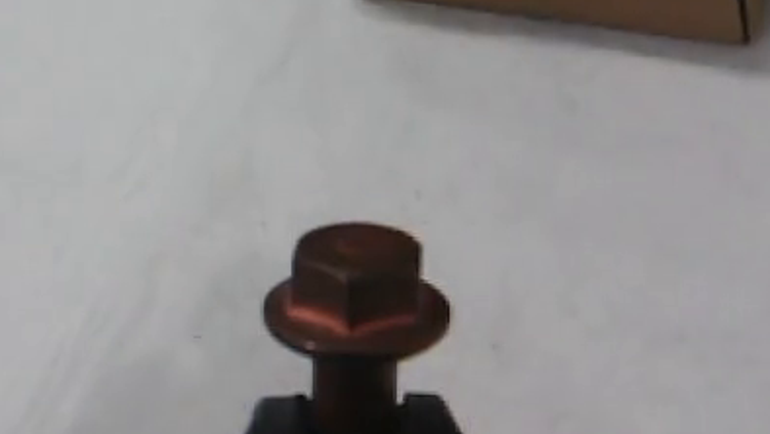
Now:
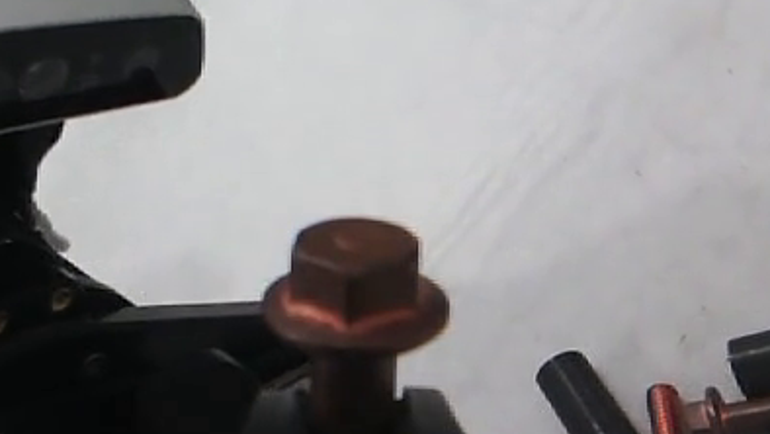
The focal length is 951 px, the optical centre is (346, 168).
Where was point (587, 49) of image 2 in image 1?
[132, 213]
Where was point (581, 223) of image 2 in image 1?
[150, 401]
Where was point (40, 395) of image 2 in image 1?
out of view
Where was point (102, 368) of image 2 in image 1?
moved
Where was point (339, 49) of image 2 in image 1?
out of view
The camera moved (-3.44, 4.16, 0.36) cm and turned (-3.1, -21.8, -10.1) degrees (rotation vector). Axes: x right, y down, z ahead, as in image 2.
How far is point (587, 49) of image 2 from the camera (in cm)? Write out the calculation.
In image 1: (132, 213)
Lens distortion: small
With the camera's turn undone = (132, 213) rotated by (3.1, 21.8, 10.1) degrees = (497, 155)
Parallax in y = 155 - 49 = 106 px
Pixels from centre = 155 - 168 = -13 px
Depth = (focal length * move down - pixels from centre * move ahead) / parallax = (951 * 4.16 - (-13) * 0.36) / 106 = (3956.16 - (-4.68)) / 106 = 3960.84 / 106 = 37.4 cm
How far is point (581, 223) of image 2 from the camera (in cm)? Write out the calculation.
In image 1: (150, 401)
Lens distortion: small
With the camera's turn undone = (150, 401) rotated by (3.1, 21.8, 10.1) degrees = (482, 339)
Parallax in y = 339 - 223 = 116 px
Pixels from centre = 339 - 168 = 171 px
Depth = (focal length * move down - pixels from centre * move ahead) / parallax = (951 * 4.16 - 171 * 0.36) / 116 = (3956.16 - 61.56) / 116 = 3894.6 / 116 = 33.6 cm
